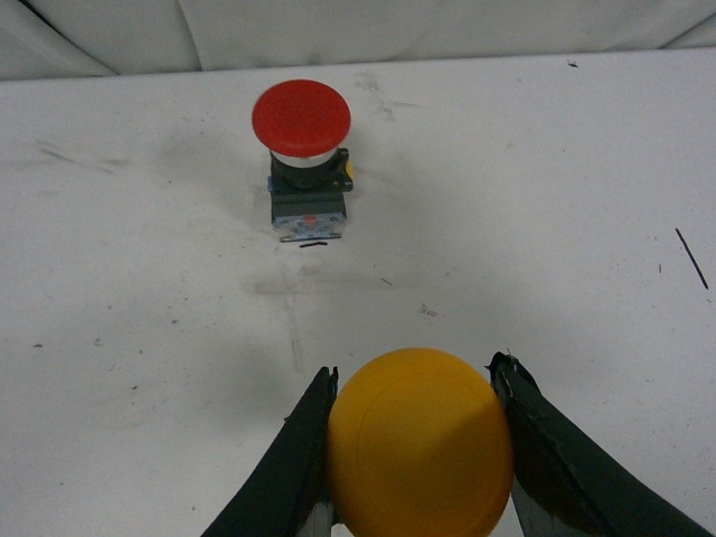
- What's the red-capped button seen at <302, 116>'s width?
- 0.038 m
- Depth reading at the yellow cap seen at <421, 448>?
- 0.076 m
